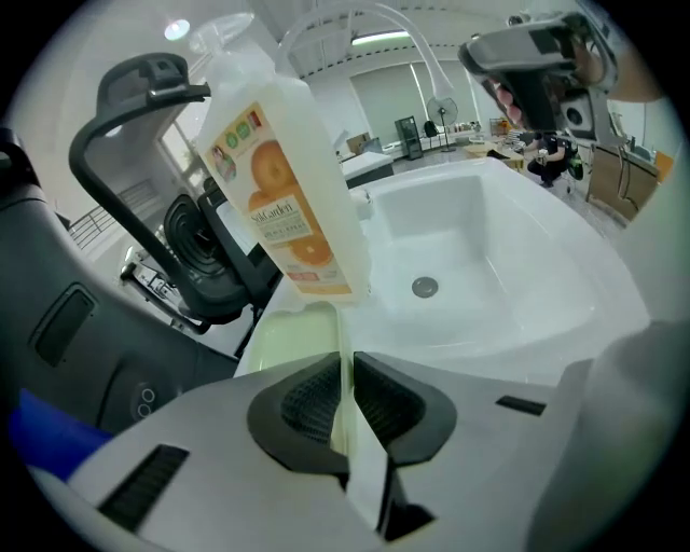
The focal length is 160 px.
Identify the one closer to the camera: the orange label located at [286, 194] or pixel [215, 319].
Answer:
the orange label located at [286, 194]
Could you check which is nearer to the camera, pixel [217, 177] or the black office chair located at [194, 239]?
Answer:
pixel [217, 177]
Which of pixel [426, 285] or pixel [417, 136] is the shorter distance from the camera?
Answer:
pixel [426, 285]
